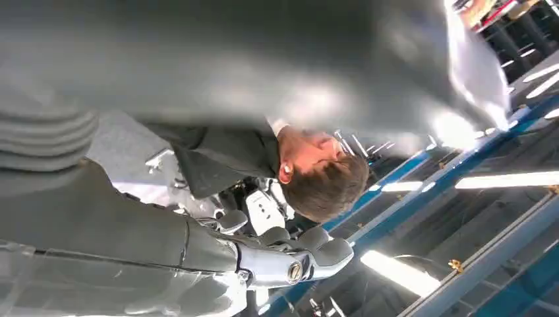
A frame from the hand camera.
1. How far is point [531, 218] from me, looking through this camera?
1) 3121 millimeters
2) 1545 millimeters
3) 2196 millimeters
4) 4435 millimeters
3
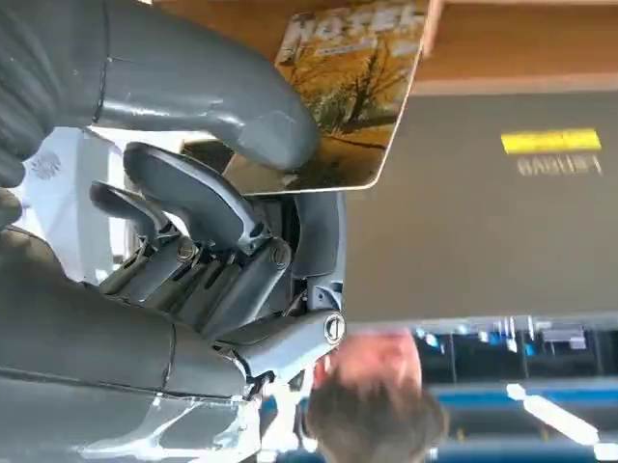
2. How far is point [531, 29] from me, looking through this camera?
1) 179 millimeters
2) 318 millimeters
1
